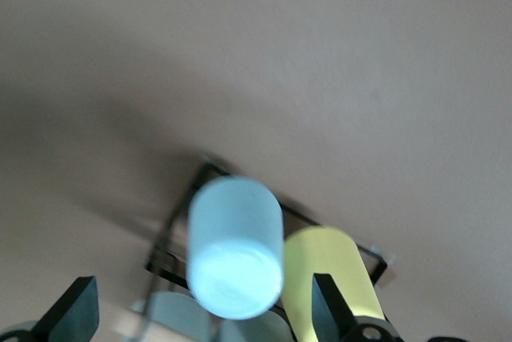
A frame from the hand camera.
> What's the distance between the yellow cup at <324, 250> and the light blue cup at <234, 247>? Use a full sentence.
The vector from the yellow cup at <324, 250> to the light blue cup at <234, 247> has a length of 9.7 centimetres.
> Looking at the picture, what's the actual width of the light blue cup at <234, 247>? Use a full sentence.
From the image, the width of the light blue cup at <234, 247> is estimated at 6.4 centimetres.
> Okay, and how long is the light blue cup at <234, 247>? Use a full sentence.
Measured along its longest side, the light blue cup at <234, 247> is about 10.6 centimetres.
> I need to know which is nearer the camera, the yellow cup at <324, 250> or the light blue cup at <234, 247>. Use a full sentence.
Looking at the yellow cup at <324, 250> and the light blue cup at <234, 247>, what sits nearer the lens is the light blue cup.
